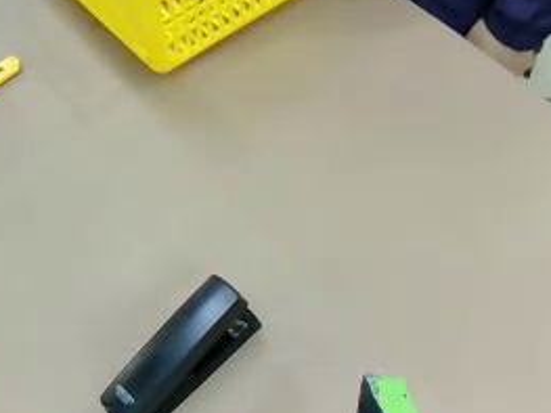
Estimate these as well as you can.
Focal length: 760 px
[request] Give me the range from the camera to point (516, 101).
[reply] About 62.1 centimetres
[request] Distance of point (80, 397) relative to point (80, 9)?
[reply] About 41.2 centimetres
[request] Point (80, 397) is how far from the camera?
[reply] About 50.6 centimetres
[request] I need to know: is point (539, 181) nearer the camera than point (290, 42) is? Yes or no?
[reply] Yes
[request] what depth is point (99, 196) at
[reply] About 60.1 centimetres
[request] what's the real distance point (539, 181) to point (290, 42)
[reply] About 25.5 centimetres
[request] Would you say point (141, 307) or point (80, 9) is farther from the camera?
[reply] Point (80, 9)
